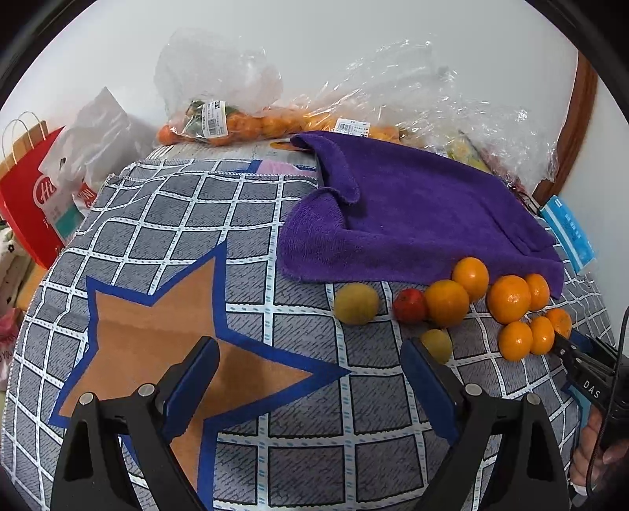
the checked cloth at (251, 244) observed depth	17.7 cm
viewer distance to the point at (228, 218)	19.8 cm
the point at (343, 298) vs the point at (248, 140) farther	The point at (248, 140)
